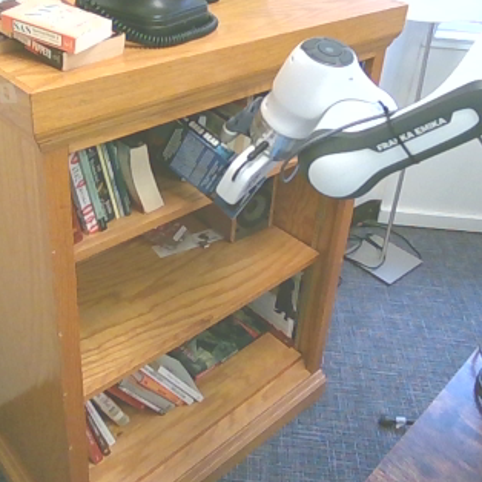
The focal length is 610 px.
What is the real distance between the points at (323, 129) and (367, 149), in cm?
7.0
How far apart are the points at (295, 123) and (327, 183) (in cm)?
12.0
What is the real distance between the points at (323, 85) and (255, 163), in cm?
15.5
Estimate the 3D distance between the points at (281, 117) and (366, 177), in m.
0.159
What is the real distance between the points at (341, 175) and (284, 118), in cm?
13.7
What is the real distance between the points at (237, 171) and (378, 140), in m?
0.217
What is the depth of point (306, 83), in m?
0.789
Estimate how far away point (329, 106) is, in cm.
81.8
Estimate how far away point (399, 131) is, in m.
0.688
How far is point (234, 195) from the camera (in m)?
0.893
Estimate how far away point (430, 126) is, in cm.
67.1
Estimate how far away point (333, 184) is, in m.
0.750
